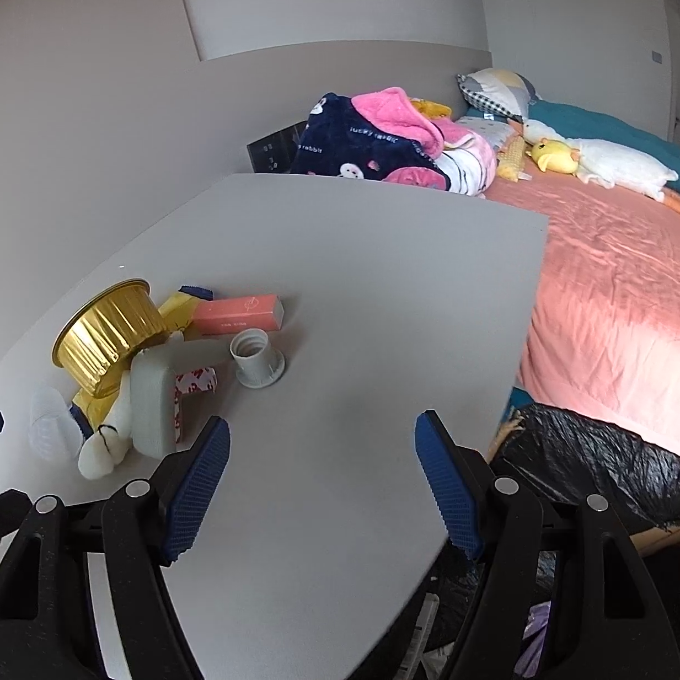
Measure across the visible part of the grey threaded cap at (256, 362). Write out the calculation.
Actual span ≈ 3.7 cm
Endpoints: (236, 335), (272, 383)
Apparent span = √((272 − 236)² + (383 − 335)²) = 60 px
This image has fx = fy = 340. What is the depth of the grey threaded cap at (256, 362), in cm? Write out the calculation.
Distance from the camera = focal length × actual span / apparent span = 340 × 3.7 / 60 = 21.0 cm
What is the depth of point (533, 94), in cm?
125.1
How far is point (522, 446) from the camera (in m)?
0.262
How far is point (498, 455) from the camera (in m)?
0.270
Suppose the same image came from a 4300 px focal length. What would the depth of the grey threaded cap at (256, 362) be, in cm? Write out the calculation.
Distance from the camera = focal length × actual span / apparent span = 4300 × 3.7 / 60 = 265.2 cm
